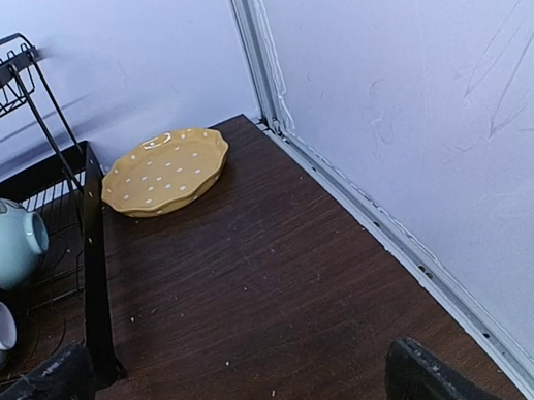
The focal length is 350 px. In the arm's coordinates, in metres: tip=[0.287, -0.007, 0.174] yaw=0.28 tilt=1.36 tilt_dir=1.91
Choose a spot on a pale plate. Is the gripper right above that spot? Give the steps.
Pale plate: pixel (178, 165)
Spot straight below the gripper: below the image
Offset right in the image ≈ -0.124 m
Offset up in the image ≈ 0.369 m
Image right, in the arm's axes = (cos(yaw), sin(yaw)) = (cos(0.28), sin(0.28)) = (0.961, 0.276)
Image up, in the arm's axes = (-sin(yaw), cos(yaw)) = (-0.276, 0.961)
Move = offset right · image right + offset up · image up = -0.124 · (0.961, 0.276) + 0.369 · (-0.276, 0.961) = (-0.221, 0.320) m
Target = tip + move = (0.287, -0.007) + (-0.221, 0.320) = (0.066, 0.313) m
Distance to move = √((-0.221)² + 0.320²) = 0.389 m
Lined up (within 0.02 m)? 0.389 ≥ 0.02, so no
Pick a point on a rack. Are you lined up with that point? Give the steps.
Rack: pixel (60, 310)
Spot straight below the gripper: below the image
Offset right in the image ≈ -0.242 m
Offset up in the image ≈ 0.144 m
Image right, in the arm's axes = (cos(yaw), sin(yaw)) = (cos(0.28), sin(0.28)) = (0.961, 0.276)
Image up, in the arm's axes = (-sin(yaw), cos(yaw)) = (-0.276, 0.961)
Move = offset right · image right + offset up · image up = -0.242 · (0.961, 0.276) + 0.144 · (-0.276, 0.961) = (-0.272, 0.072) m
Target = tip + move = (0.287, -0.007) + (-0.272, 0.072) = (0.015, 0.065) m
Distance to move = √((-0.272)² + 0.072²) = 0.281 m
Lined up (within 0.02 m)? 0.281 ≥ 0.02, so no
